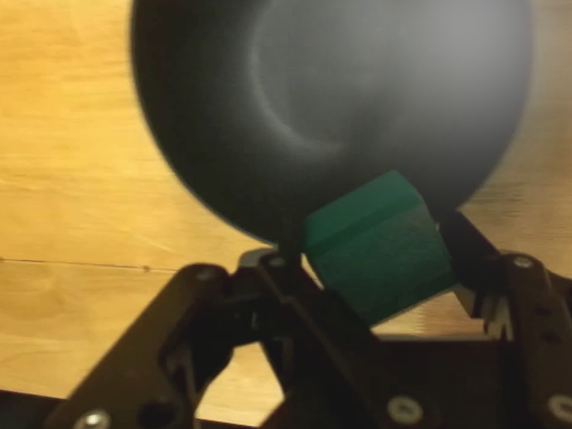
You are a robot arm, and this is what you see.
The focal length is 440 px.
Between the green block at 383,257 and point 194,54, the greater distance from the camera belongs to point 194,54.
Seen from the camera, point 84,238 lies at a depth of 35.1 centimetres.
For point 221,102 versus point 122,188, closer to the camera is point 221,102.
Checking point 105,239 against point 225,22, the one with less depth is point 225,22.
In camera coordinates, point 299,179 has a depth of 26.8 centimetres.
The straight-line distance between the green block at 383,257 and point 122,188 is 24.5 centimetres.
